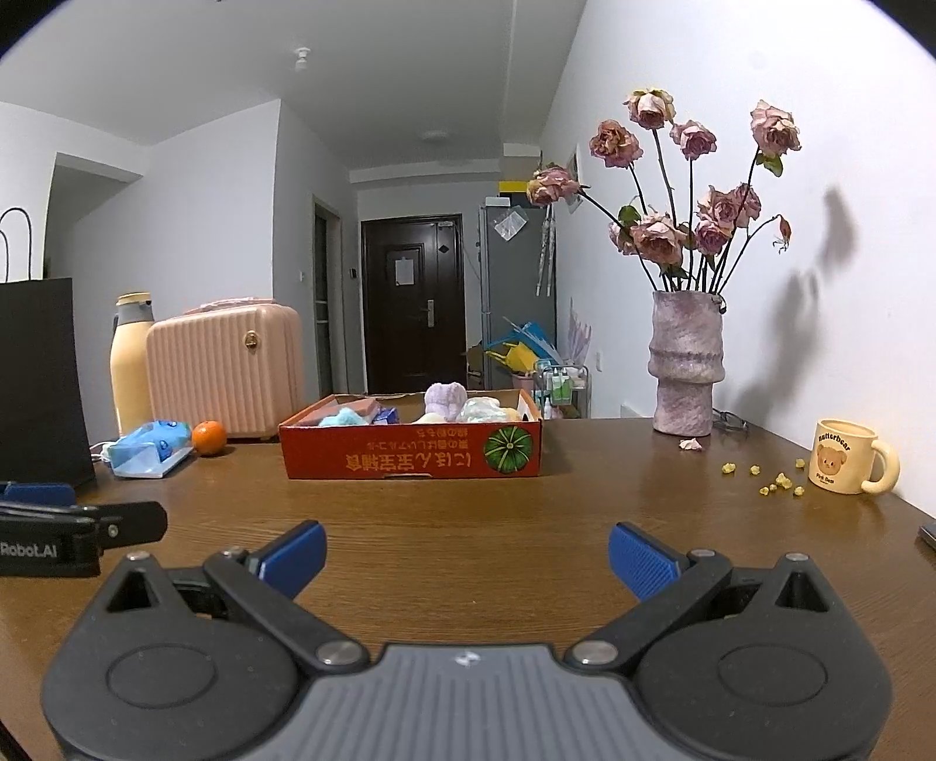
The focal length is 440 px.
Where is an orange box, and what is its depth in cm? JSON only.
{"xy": [404, 450], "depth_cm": 52.3}
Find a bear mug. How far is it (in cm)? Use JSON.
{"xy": [836, 437], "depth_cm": 39.5}
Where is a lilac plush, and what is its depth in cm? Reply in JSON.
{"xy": [446, 400], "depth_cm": 56.9}
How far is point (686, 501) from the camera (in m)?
0.432
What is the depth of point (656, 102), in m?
0.456
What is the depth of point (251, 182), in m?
2.522
